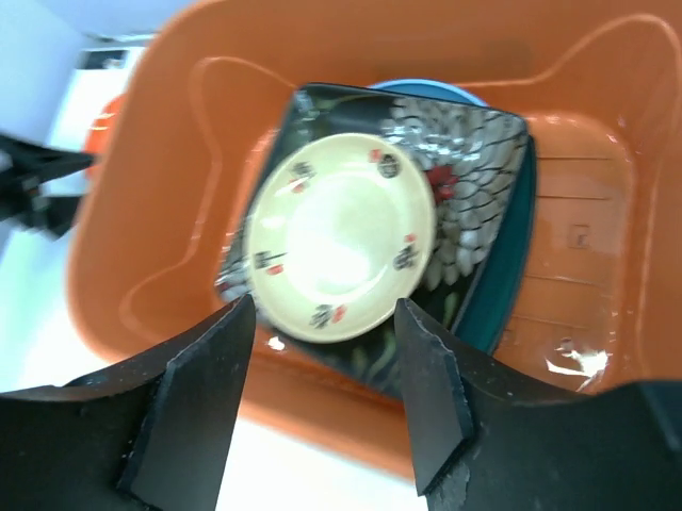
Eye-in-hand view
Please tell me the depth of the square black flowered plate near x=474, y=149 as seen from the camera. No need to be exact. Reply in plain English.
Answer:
I'd say 0.27 m.
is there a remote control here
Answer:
Nope
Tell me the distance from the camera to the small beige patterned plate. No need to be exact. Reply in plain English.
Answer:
Somewhere near 0.31 m.
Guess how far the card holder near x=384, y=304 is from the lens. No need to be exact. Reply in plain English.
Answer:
The camera can't see the card holder from here.
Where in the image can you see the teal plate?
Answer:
x=514, y=267
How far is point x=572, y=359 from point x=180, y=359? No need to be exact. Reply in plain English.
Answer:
I get 0.28 m.
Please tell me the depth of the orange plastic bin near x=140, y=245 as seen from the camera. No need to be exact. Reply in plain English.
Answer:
It's roughly 0.35 m from the lens.
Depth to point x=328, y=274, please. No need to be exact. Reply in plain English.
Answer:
I'd say 0.31 m.
